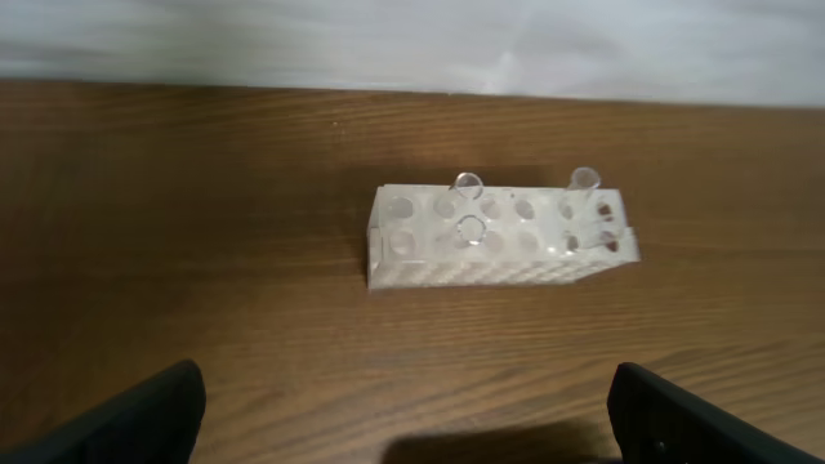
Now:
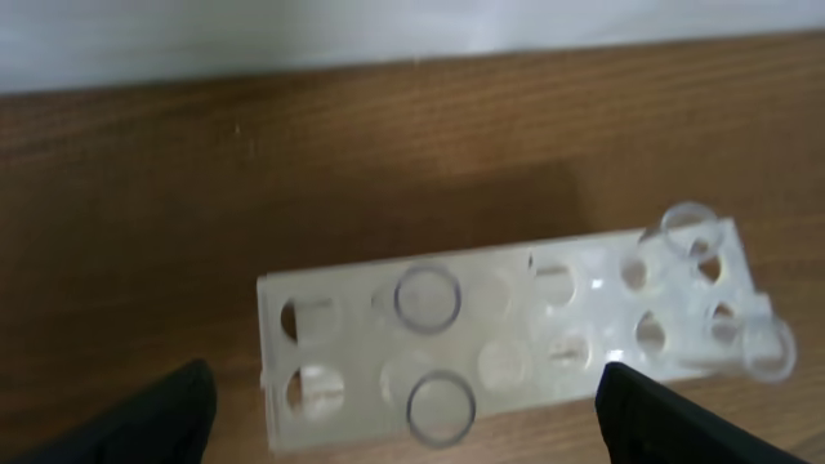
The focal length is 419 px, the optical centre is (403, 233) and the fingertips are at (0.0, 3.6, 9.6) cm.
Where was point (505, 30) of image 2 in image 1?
[509, 81]
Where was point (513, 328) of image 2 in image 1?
[503, 227]
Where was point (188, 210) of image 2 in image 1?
[301, 167]
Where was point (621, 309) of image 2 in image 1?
[558, 227]
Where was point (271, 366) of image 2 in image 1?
[383, 226]
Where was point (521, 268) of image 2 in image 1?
[507, 198]
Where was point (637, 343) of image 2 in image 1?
[566, 247]
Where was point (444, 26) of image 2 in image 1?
[470, 75]
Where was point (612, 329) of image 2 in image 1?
[553, 236]
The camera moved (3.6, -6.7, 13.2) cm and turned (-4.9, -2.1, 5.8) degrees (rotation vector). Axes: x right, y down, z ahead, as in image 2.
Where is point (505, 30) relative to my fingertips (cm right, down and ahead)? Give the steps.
Same point in image 1: (509, 81)
Lens distortion: small
With the camera's turn undone = (509, 81) rotated by (4.9, 2.1, -5.8) degrees = (511, 26)
Shift in x = 511 − 505 = 6 px, too small to triangulate
Depth ≈ 25.9 cm
Right of the camera = (x − centre x) × depth / focal length = (505 − 403) × 25.9 / 419 = 6.3 cm
Down from the camera = (y − centre y) × depth / focal length = (30 − 233) × 25.9 / 419 = -12.5 cm
From the fingertips = (right, down, depth) − fingertips = (6.3, -12.5, 25.9) − (0.0, 3.6, 9.6) = (6.3, -16.1, 16.3) cm
Would the fingertips close on that exact spot? no
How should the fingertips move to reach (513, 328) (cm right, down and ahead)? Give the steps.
Same point in image 1: (503, 227)
Lens distortion: small
With the camera's turn undone = (503, 227) rotated by (4.9, 2.1, -5.8) degrees = (517, 180)
Shift in y = 180 − 328 = -148 px
Pixels from centre = 180 − 233 = -53 px
Depth = (focal length × move down − pixels from centre × move ahead) / shift = (419 × (-6.7) − (-53) × 13.2) / (-148) = (-2807.3 − (-699.6)) / (-148) = -2107.7 / (-148) = 14.2 cm
Right of the camera = (x − centre x) × depth / focal length = (513 − 403) × 14.2 / 419 = 3.7 cm
Down from the camera = (y − centre y) × depth / focal length = (328 − 233) × 14.2 / 419 = 3.2 cm
From the fingertips = (right, down, depth) − fingertips = (3.7, 3.2, 14.2) − (0.0, 3.6, 9.6) = (3.7, -0.4, 4.6) cm
Would the fingertips close on that exact spot? no
